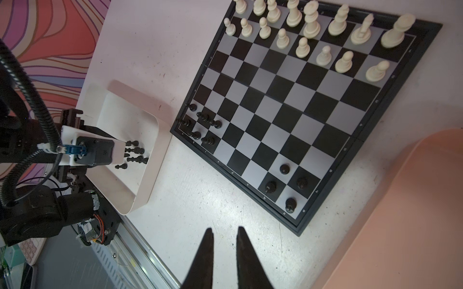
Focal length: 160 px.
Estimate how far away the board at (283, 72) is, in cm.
21.8
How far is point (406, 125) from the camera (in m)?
0.18
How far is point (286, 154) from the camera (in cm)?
20.8
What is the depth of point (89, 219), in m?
0.39
